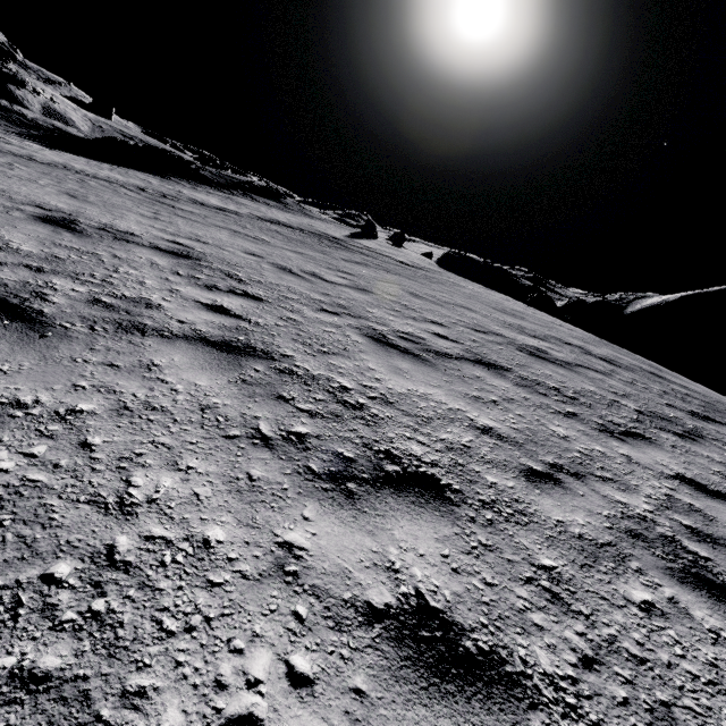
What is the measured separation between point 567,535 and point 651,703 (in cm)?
96

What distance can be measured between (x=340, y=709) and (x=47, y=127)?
162ft

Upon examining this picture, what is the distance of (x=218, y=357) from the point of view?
331cm

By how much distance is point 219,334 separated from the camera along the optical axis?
383 cm

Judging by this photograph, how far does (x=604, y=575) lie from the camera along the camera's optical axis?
2.21m

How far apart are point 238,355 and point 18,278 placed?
233 cm

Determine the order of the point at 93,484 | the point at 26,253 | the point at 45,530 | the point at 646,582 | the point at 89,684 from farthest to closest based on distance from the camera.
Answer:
the point at 26,253
the point at 646,582
the point at 93,484
the point at 45,530
the point at 89,684

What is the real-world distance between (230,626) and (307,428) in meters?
1.45

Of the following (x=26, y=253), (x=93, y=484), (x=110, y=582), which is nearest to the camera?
(x=110, y=582)

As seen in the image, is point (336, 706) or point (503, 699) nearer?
point (336, 706)

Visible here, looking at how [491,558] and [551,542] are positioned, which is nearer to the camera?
[491,558]

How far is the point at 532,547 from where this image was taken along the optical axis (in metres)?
2.24

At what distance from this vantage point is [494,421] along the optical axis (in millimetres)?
3916

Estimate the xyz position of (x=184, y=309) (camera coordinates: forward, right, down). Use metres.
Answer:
(4.19, -2.06, -0.62)

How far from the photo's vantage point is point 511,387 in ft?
17.2

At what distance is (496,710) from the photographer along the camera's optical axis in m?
1.35

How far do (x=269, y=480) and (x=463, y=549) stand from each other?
1168 millimetres

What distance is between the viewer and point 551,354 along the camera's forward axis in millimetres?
8547

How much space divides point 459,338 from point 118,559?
21.7ft

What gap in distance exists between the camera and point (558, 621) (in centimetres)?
180

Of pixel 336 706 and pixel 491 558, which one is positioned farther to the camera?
pixel 491 558

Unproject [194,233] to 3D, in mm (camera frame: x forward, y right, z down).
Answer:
(9445, -4383, -3380)

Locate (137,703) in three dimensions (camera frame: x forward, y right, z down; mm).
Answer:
(1077, -668, 1012)
